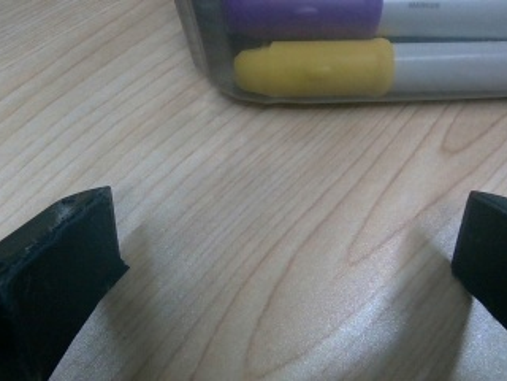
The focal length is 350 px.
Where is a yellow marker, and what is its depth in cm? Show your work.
Pixel: (312, 67)
Edges: (235, 67), (393, 67)
Span in pixels = 393 - 235 = 158 px
Physical span ≈ 4.8 cm
Distance = focal length × physical span / span in pixels = 350 × 4.8 / 158 = 10.6 cm
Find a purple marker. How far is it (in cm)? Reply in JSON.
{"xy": [262, 19], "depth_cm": 9.3}
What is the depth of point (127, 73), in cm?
12.5
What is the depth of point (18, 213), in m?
0.103
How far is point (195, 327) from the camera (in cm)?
9.1
